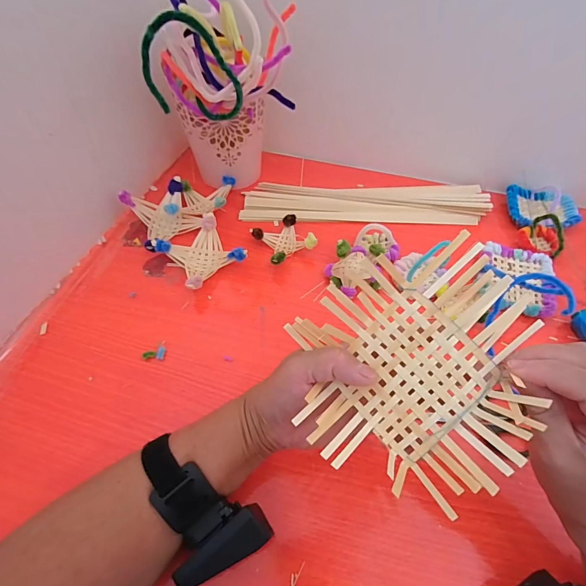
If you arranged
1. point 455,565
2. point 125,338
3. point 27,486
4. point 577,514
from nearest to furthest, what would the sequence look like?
1. point 577,514
2. point 455,565
3. point 27,486
4. point 125,338

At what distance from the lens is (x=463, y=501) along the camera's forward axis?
0.280m

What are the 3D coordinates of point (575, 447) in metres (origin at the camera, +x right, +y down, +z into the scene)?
(0.167, 0.092, 0.187)

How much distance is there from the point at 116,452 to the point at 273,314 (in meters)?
0.210

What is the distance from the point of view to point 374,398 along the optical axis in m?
0.227

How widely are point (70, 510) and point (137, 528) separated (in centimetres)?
4.5

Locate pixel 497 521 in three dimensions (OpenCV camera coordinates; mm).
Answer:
(178, 199, 270)

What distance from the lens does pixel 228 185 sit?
526mm

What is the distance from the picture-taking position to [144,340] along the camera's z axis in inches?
15.14

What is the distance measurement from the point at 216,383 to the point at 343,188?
36.9cm

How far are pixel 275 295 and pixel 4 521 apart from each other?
328 millimetres

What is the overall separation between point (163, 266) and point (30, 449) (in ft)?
0.783

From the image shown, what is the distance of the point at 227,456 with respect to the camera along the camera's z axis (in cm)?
23.9

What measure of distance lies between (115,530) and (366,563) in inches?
7.56

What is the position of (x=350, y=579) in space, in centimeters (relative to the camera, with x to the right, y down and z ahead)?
(4.6, 23.0, 24.6)

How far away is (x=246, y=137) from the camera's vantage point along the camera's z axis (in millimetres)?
499

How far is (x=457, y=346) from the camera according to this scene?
0.725 feet

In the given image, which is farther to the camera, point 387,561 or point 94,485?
point 387,561

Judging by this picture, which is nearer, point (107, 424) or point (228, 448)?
point (228, 448)

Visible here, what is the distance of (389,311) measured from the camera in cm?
23.3

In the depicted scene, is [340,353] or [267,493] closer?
[340,353]

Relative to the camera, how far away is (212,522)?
0.769 ft

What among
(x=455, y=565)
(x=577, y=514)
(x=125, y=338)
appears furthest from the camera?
(x=125, y=338)
